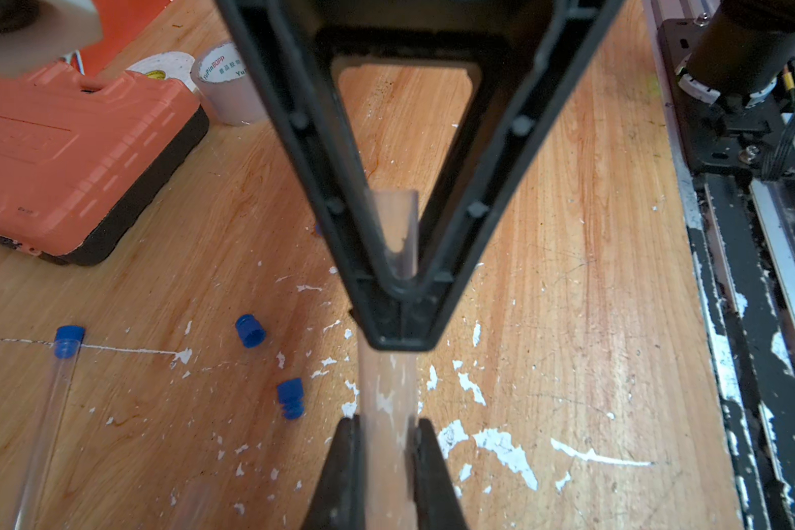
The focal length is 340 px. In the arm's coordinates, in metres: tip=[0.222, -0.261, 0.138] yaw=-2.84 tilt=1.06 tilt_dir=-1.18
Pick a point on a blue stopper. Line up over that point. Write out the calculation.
Blue stopper: at (292, 388)
Going straight down, the gripper lands at: (394, 438)
Error right in the picture ≈ -0.084 m
Error up in the picture ≈ 0.039 m
Picture right, in the arm's axes = (cos(yaw), sin(yaw)) = (cos(-2.84), sin(-2.84)) = (-0.955, -0.297)
Picture up, in the arm's axes = (-sin(yaw), cos(yaw)) = (0.297, -0.955)
Move = error right × picture right + error up × picture up = -0.084 × (-0.955, -0.297) + 0.039 × (0.297, -0.955) = (0.092, -0.012) m
Goal = tip + move = (0.222, -0.261) + (0.092, -0.012) = (0.314, -0.273) m
Length of the move = √(0.092² + (-0.012)²) = 0.093 m
Lined up already (within 0.02 m)? 0.093 ≥ 0.02, so no
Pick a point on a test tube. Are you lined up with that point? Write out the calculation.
Test tube: at (68, 340)
Going straight down, the gripper lands at: (394, 438)
Error right in the picture ≈ -0.268 m
Error up in the picture ≈ 0.077 m
Picture right, in the arm's axes = (cos(yaw), sin(yaw)) = (cos(-2.84), sin(-2.84)) = (-0.955, -0.297)
Picture up, in the arm's axes = (-sin(yaw), cos(yaw)) = (0.297, -0.955)
Move = error right × picture right + error up × picture up = -0.268 × (-0.955, -0.297) + 0.077 × (0.297, -0.955) = (0.279, 0.006) m
Goal = tip + move = (0.222, -0.261) + (0.279, 0.006) = (0.501, -0.255) m
Length of the move = √(0.279² + 0.006²) = 0.279 m
Lined up (within 0.02 m)? 0.279 ≥ 0.02, so no
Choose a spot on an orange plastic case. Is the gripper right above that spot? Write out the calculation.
Orange plastic case: at (40, 168)
Going straight down, the gripper lands at: (394, 438)
Error right in the picture ≈ -0.322 m
Error up in the picture ≈ 0.207 m
Picture right, in the arm's axes = (cos(yaw), sin(yaw)) = (cos(-2.84), sin(-2.84)) = (-0.955, -0.297)
Picture up, in the arm's axes = (-sin(yaw), cos(yaw)) = (0.297, -0.955)
Move = error right × picture right + error up × picture up = -0.322 × (-0.955, -0.297) + 0.207 × (0.297, -0.955) = (0.369, -0.102) m
Goal = tip + move = (0.222, -0.261) + (0.369, -0.102) = (0.591, -0.363) m
Length of the move = √(0.369² + (-0.102)²) = 0.383 m
Lined up (within 0.02 m)? 0.383 ≥ 0.02, so no
